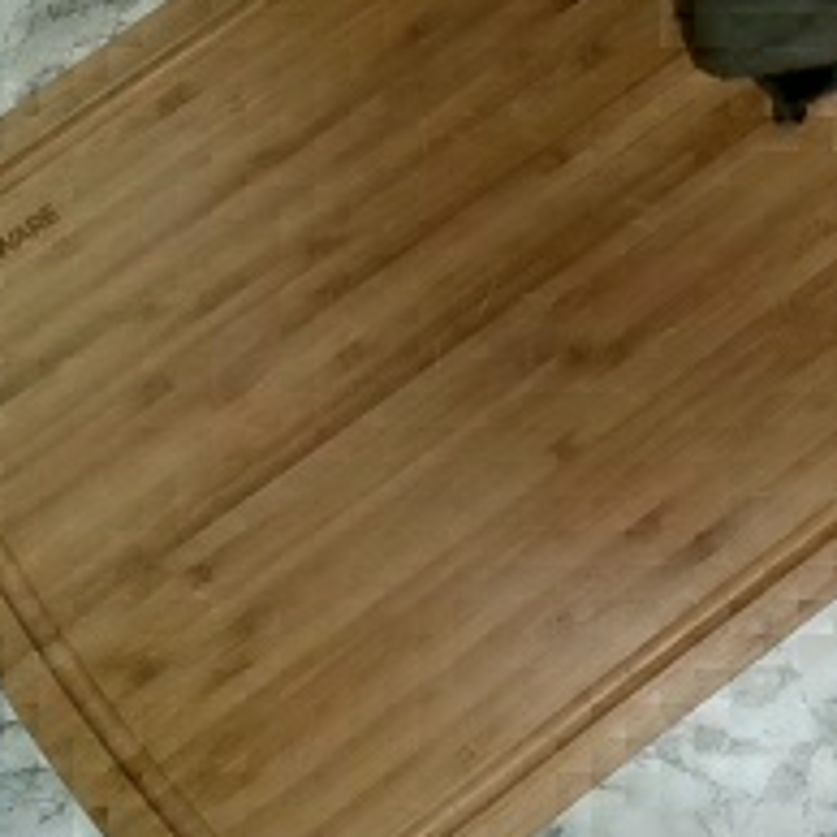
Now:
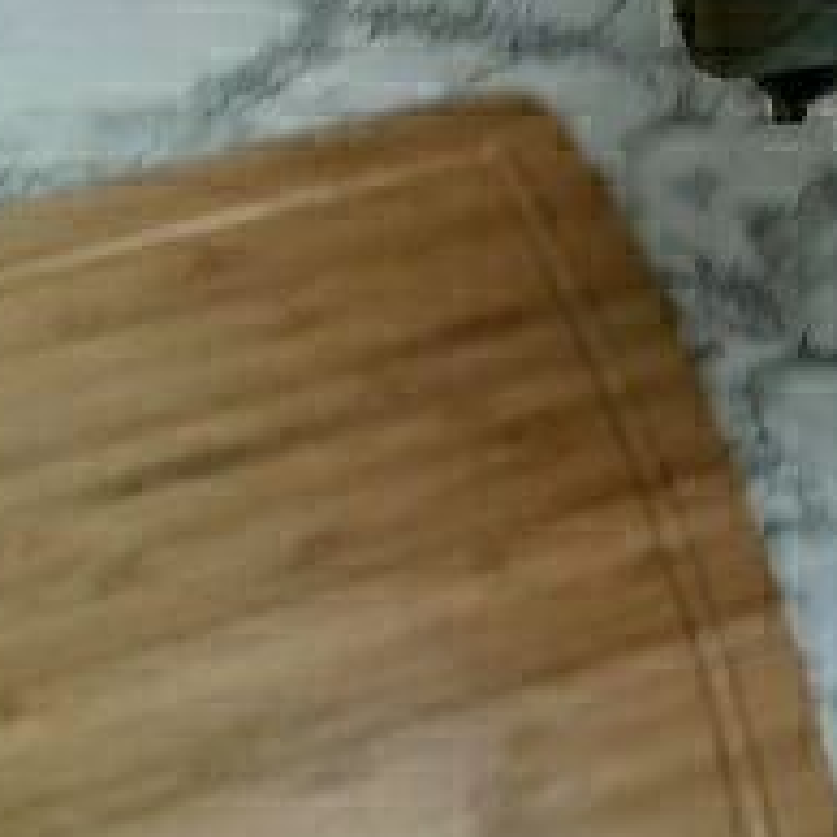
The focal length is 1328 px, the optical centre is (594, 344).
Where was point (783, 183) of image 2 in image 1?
out of view
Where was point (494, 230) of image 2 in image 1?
out of view
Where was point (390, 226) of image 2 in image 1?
out of view
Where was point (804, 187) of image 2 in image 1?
out of view
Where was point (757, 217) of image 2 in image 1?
out of view
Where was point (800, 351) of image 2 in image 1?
out of view
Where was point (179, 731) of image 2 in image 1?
[678, 137]
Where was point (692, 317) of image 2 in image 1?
out of view
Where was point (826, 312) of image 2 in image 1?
out of view
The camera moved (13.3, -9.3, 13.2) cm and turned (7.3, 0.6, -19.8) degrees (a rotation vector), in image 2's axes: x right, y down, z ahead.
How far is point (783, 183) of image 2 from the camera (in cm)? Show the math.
Match in image 1: out of view, so can't triangulate
Depth ≈ 39.6 cm
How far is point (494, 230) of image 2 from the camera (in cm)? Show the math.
Match in image 1: out of view, so can't triangulate
Depth ≈ 36.4 cm
